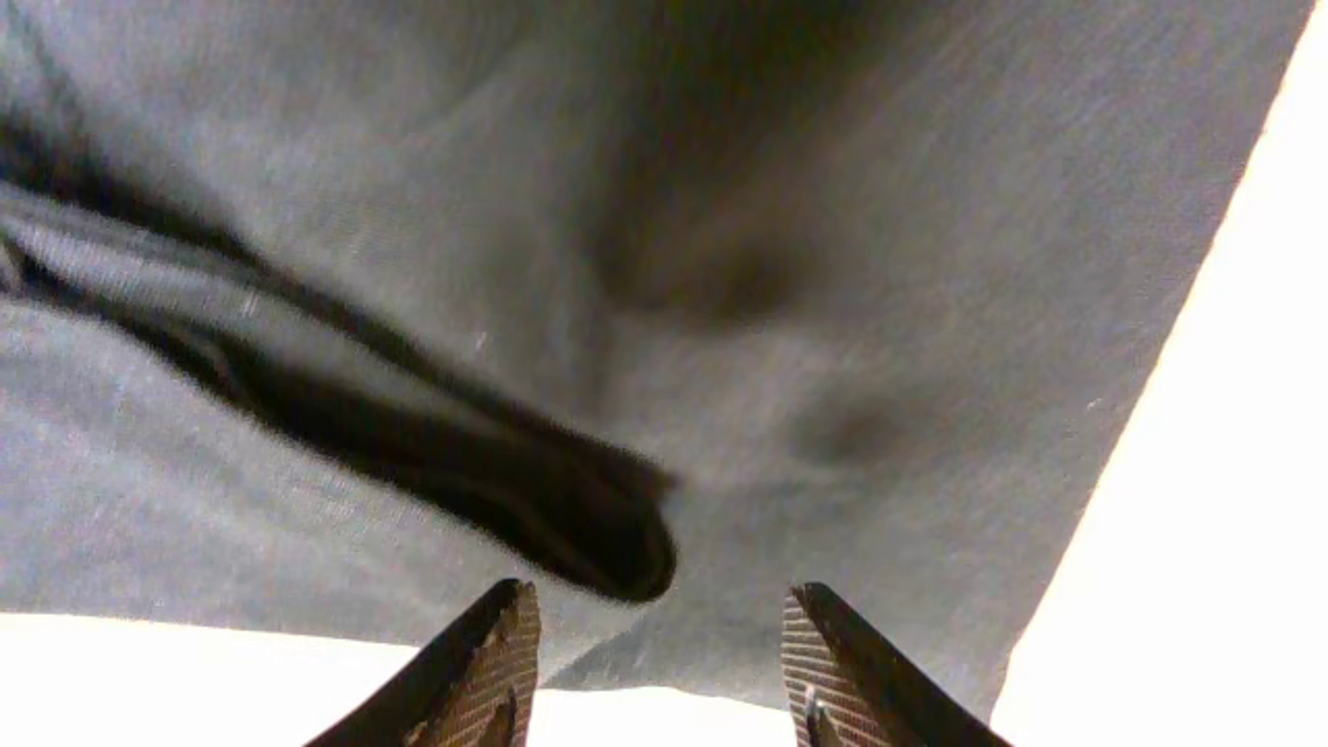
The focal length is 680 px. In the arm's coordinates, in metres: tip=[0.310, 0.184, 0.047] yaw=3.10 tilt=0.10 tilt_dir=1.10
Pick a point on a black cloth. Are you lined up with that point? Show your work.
Black cloth: pixel (777, 241)
Where the gripper would land: (669, 423)
Offset right in the image: about 0.017 m
Offset up in the image: about 0.039 m
Image right, in the arm's axes = (cos(yaw), sin(yaw)) = (cos(3.10), sin(3.10)) = (-0.999, 0.042)
Image up, in the arm's axes = (-sin(yaw), cos(yaw)) = (-0.042, -0.999)
Move = offset right * image right + offset up * image up = 0.017 * (-0.999, 0.042) + 0.039 * (-0.042, -0.999) = (-0.019, -0.038) m
New position = tip + move = (0.310, 0.184) + (-0.019, -0.038) = (0.291, 0.146) m
Distance to move = sqrt((-0.019)^2 + (-0.038)^2) = 0.042 m
Lined up (within 0.02 m)? 0.042 >= 0.02, so no
